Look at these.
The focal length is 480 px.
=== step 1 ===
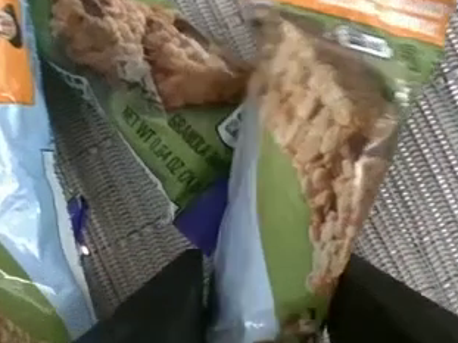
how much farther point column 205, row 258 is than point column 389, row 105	0.021m
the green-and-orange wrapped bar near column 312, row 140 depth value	0.083m
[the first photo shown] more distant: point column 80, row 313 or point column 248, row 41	Point column 248, row 41
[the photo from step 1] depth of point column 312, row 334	0.087m
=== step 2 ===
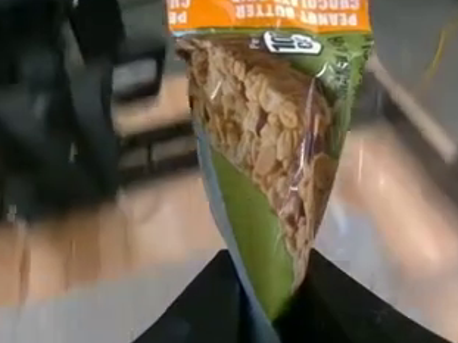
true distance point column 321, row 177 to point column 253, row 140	0.014m
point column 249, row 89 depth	0.084m
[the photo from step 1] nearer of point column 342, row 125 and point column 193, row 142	Point column 342, row 125
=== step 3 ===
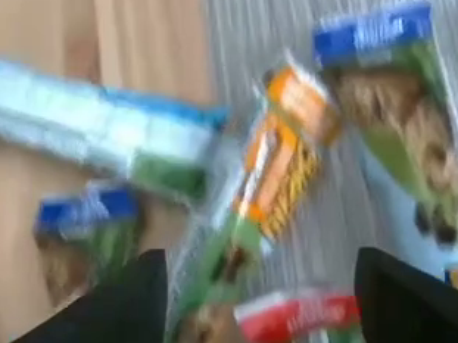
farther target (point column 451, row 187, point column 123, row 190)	Point column 123, row 190
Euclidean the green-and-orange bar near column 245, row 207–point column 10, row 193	0.102m
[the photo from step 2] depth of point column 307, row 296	0.083m
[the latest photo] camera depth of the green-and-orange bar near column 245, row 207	0.148m
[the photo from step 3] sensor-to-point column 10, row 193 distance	0.189m
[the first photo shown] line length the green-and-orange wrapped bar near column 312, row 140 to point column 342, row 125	0.006m
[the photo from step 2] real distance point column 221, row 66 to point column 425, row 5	2.539m
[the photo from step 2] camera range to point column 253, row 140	0.085m
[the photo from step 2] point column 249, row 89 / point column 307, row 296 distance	0.038m
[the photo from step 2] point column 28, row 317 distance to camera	0.416m
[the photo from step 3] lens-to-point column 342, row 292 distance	0.150m
